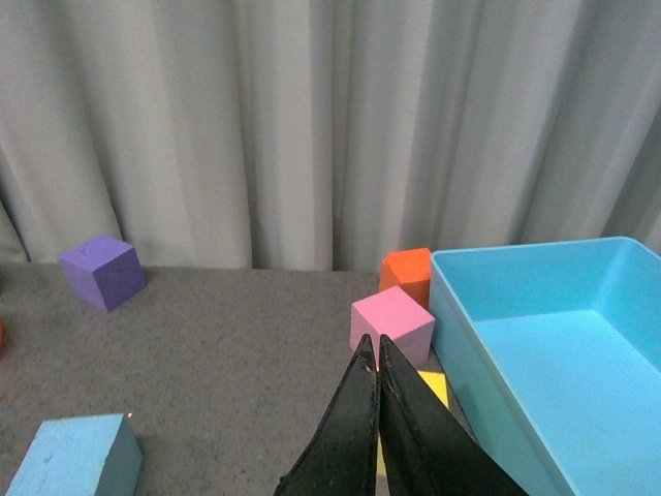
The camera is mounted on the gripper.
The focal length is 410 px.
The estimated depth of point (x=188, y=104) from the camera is 43.7 cm.
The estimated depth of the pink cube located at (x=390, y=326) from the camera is 37.7 cm.
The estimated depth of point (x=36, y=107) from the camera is 43.2 cm.
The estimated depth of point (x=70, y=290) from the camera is 52.1 cm.
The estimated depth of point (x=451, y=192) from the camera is 57.5 cm.
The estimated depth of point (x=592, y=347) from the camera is 44.1 cm.
